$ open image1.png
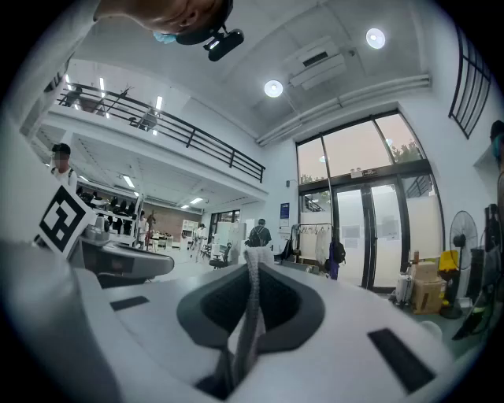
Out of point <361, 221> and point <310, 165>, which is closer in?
point <361, 221>
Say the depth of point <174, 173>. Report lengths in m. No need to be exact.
about 2.9m
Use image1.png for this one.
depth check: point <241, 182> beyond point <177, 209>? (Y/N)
N
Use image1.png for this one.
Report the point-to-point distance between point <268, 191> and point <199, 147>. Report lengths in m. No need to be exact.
about 2.5m
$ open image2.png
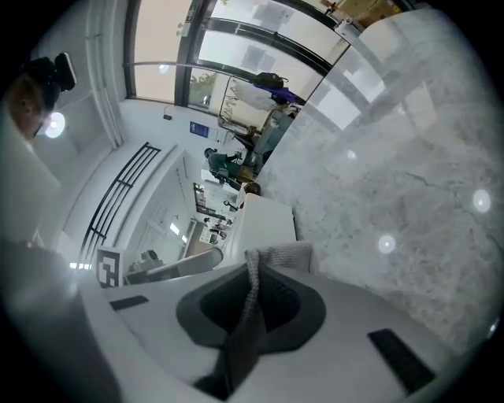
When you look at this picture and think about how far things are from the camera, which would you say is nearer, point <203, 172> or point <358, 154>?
point <358, 154>
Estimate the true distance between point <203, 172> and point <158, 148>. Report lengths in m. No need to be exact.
about 1.7m
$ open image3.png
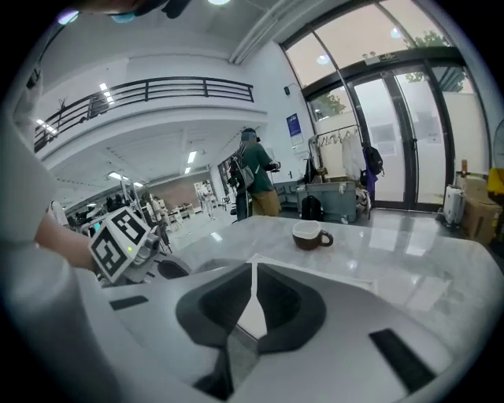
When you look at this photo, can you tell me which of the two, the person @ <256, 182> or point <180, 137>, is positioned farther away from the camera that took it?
point <180, 137>
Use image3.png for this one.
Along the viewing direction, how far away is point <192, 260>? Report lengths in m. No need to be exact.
about 0.4m
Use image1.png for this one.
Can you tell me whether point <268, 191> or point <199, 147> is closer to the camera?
point <199, 147>
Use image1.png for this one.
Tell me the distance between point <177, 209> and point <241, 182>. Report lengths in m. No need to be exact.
about 5.2m
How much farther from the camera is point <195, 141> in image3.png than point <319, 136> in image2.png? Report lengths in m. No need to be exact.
3.2m
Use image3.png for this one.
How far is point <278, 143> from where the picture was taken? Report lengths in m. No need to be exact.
about 2.8m
